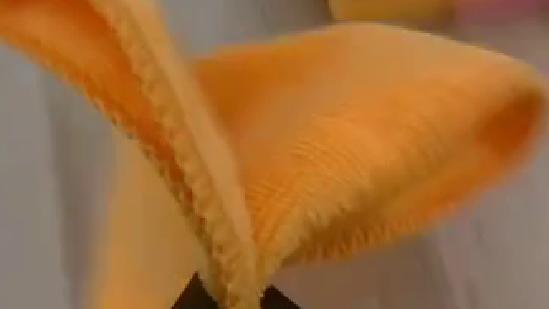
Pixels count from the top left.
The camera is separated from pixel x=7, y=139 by 24 cm.
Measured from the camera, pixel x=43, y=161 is 24 cm away.
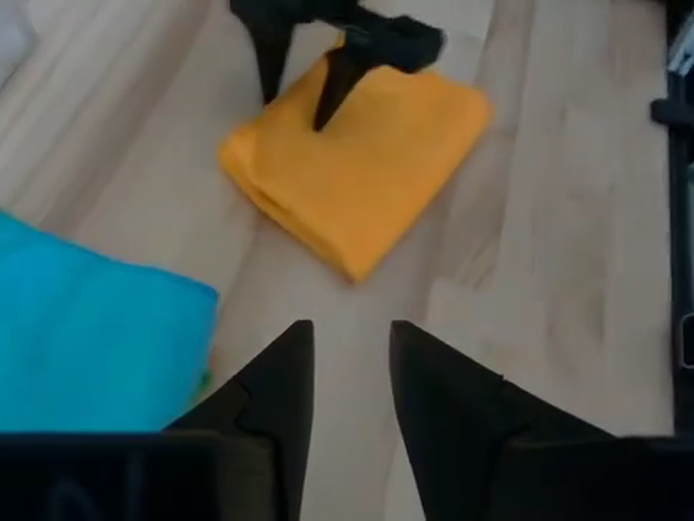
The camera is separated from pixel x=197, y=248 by 32 cm.
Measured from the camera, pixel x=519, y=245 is 39 cm away.
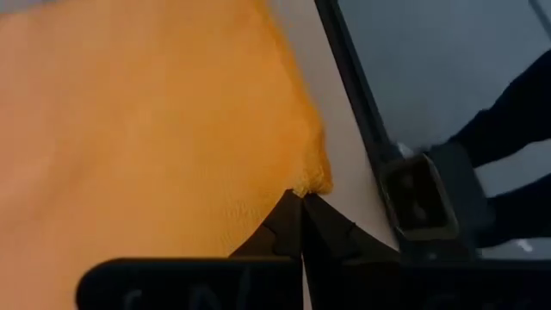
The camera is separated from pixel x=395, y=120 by 22 cm.
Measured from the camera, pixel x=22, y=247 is 14 cm away.
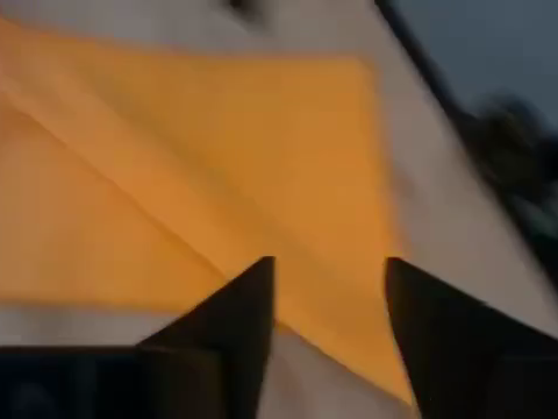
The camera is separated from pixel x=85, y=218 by 26 cm.
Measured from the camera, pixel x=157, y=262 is 25 cm away.
